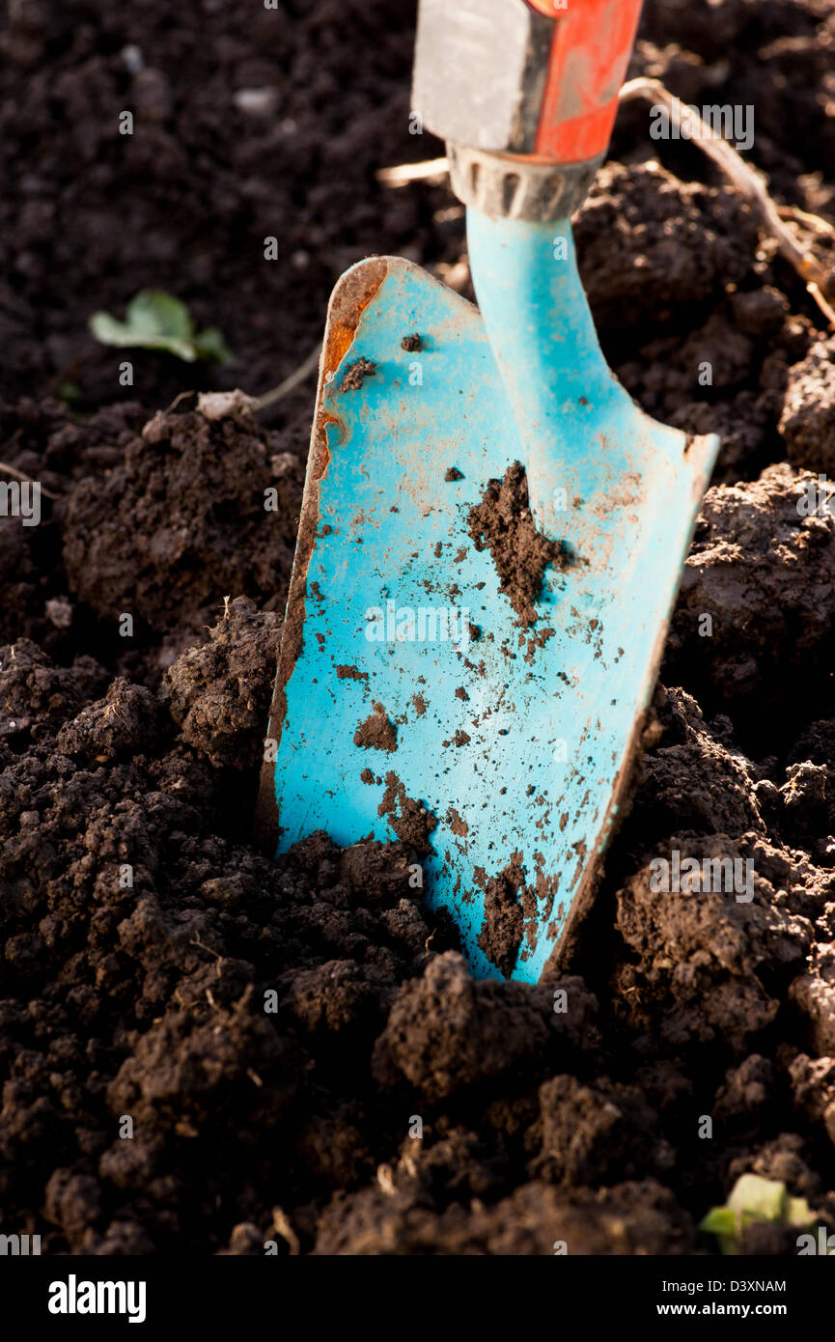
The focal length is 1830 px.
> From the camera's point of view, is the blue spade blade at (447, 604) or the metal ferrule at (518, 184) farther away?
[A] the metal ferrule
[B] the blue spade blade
[B] the blue spade blade
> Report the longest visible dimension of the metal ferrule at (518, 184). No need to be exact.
1 inch
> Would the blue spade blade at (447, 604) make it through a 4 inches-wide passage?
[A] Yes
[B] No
[A] Yes
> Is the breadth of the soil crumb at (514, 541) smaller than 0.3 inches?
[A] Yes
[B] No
[B] No
